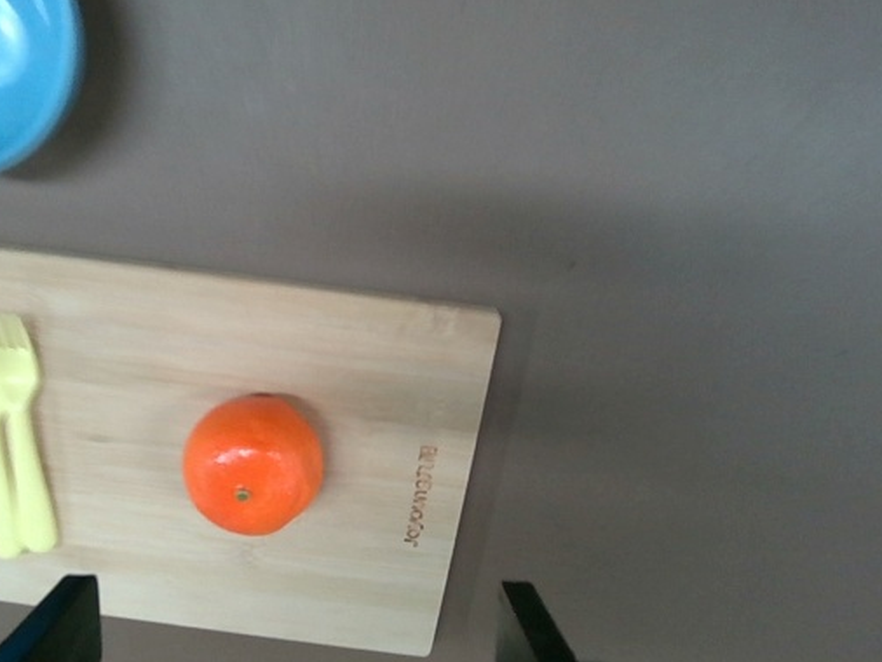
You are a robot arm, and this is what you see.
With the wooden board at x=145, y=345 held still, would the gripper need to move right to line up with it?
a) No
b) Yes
a
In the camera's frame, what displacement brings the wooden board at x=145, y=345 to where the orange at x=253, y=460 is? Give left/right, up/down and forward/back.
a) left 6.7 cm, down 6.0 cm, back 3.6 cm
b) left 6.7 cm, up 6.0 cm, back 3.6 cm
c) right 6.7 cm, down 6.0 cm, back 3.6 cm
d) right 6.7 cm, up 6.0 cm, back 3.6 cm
c
